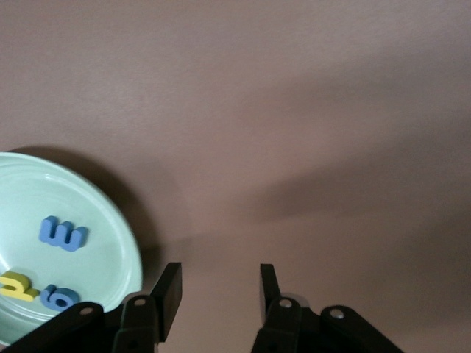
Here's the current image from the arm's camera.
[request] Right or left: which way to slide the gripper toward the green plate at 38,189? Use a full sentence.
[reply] With the gripper as reference, the green plate at 38,189 sits to the left.
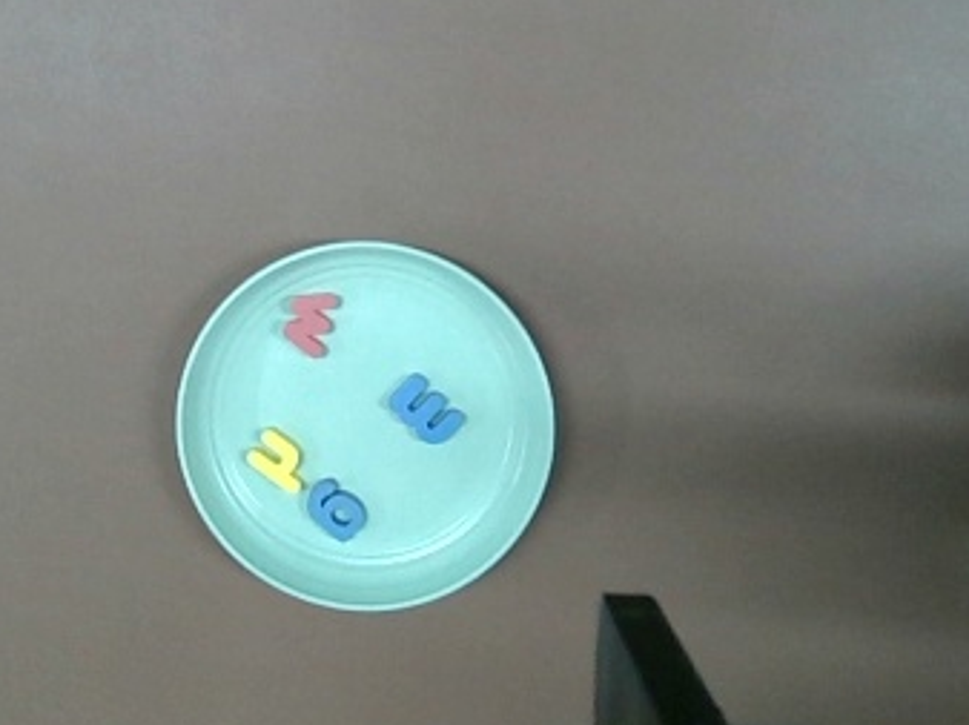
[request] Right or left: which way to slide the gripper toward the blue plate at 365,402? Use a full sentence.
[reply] With the gripper as reference, the blue plate at 365,402 sits to the right.
